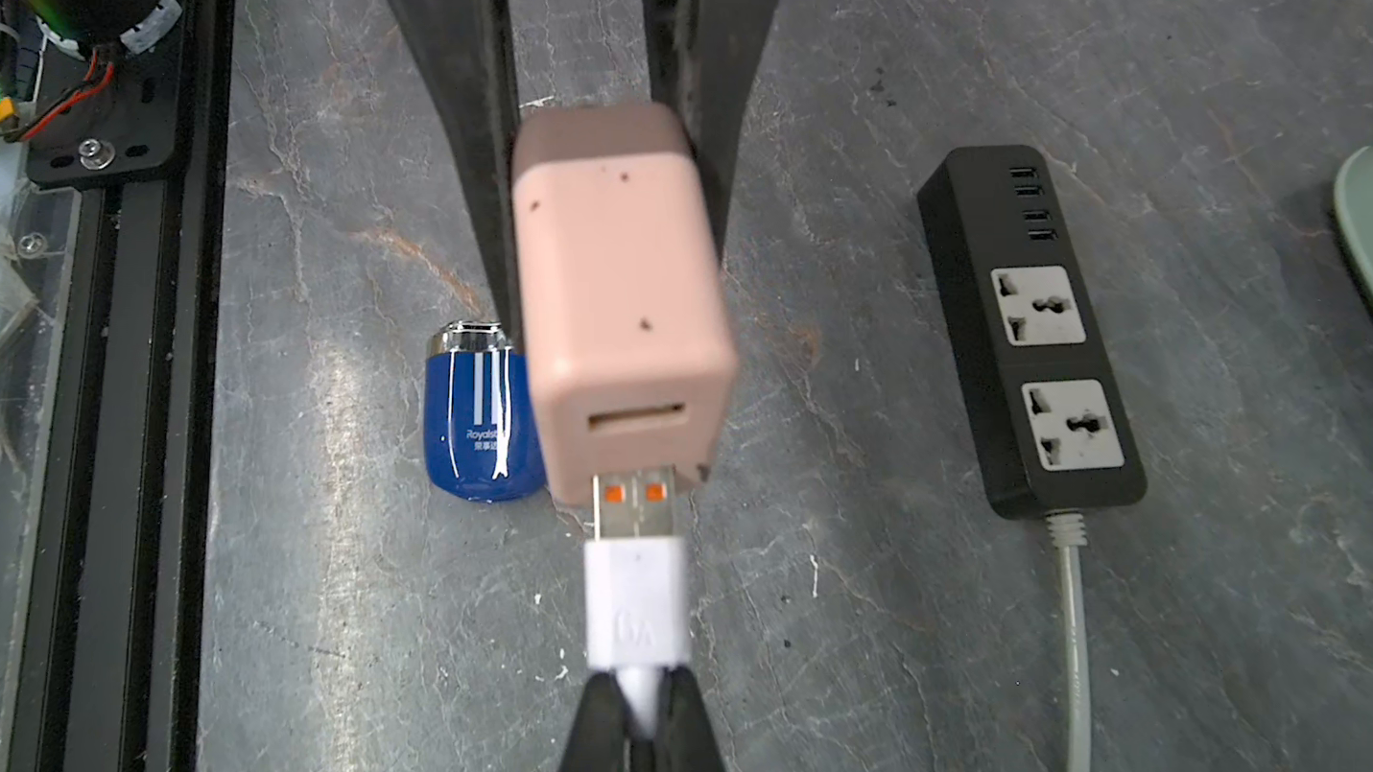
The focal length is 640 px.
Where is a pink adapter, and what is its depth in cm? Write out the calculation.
Location: (620, 279)
Endpoints: (585, 107), (650, 467)
Apparent size = √((650 − 585)² + (467 − 107)²) = 366 px
True size ≈ 4.9 cm
Depth = focal length × true size / apparent size = 640 × 4.9 / 366 = 8.6 cm
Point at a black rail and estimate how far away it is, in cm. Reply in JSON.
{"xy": [152, 458], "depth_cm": 28.1}
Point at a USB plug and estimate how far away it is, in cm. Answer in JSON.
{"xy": [637, 576], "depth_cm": 8.8}
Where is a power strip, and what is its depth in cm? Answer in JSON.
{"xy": [1031, 327], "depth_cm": 27.6}
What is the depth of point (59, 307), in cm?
29.7
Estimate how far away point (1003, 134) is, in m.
0.347
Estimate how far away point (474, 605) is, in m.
0.261
